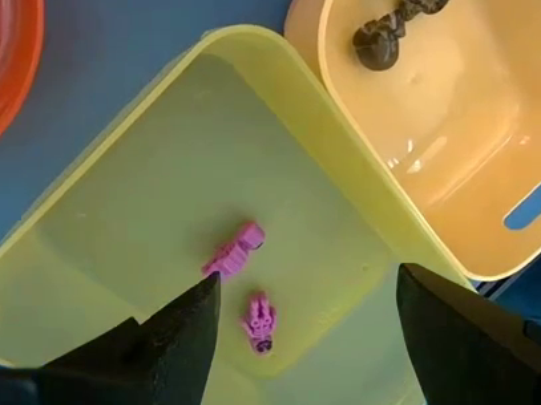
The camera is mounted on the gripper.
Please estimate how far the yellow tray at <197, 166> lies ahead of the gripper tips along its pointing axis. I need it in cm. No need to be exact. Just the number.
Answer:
9
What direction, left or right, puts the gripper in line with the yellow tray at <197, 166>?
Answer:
left
